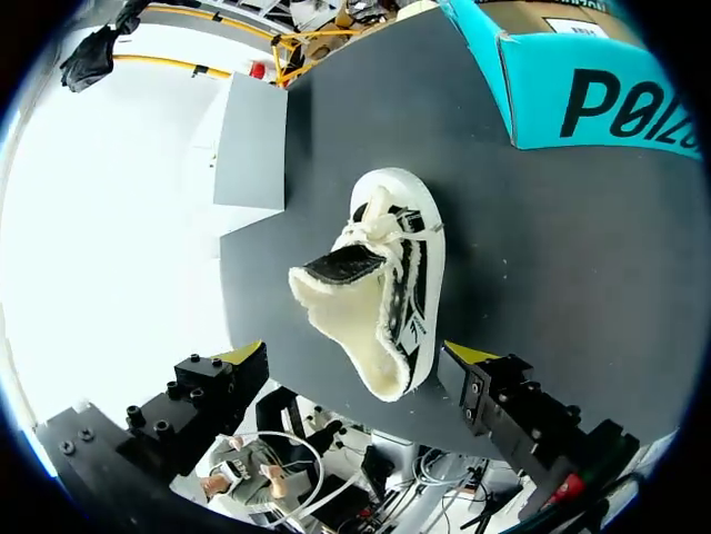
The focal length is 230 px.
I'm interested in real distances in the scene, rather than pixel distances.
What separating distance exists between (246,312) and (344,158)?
453mm

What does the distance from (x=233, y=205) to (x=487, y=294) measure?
1.233ft

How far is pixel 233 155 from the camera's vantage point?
1.074 ft

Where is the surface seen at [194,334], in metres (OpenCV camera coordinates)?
(-1.057, 0.461, 1.226)

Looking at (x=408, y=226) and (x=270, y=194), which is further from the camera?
(x=270, y=194)

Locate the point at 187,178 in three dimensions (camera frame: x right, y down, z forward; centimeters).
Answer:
(-51.2, -26.0, 54.1)

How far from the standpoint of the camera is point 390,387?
0.789 feet

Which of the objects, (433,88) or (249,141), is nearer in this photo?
(433,88)

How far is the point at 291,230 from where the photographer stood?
0.404 metres

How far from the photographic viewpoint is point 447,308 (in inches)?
9.47

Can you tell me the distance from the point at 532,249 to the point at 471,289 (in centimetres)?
7.8

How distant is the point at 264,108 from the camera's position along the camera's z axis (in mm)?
367

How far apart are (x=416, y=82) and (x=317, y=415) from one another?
2043 mm

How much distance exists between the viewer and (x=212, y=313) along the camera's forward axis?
134.7cm

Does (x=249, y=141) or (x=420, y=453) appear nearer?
(x=249, y=141)

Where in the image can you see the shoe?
(382, 279)

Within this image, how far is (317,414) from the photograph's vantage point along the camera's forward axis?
1594 millimetres

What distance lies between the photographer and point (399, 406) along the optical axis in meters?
0.282

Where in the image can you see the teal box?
[578,78]
